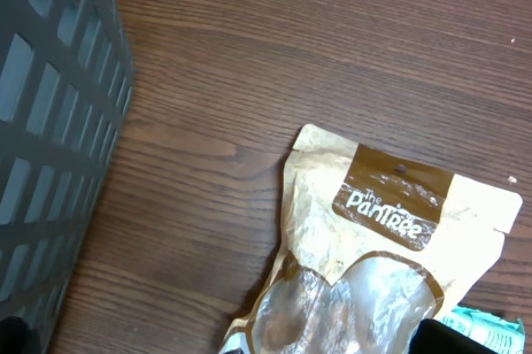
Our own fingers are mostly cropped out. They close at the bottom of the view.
How far ahead along the tool axis is the label near 392,193 from the TCP? A rough figure will do. Spell it out.
Answer: Seven inches.
Sideways move to line up with the snack pouch near 395,225, please. A rough figure will do. Spell it out.
Answer: Five inches right.
How far laterally do the gripper fingers have to travel to be aligned with the label near 392,193? A rough figure will do. Spell it out.
Answer: Five inches right.
Moving forward 4.6 inches along where it's aimed, does the hand stay short of the snack pouch near 395,225?
Answer: Yep.
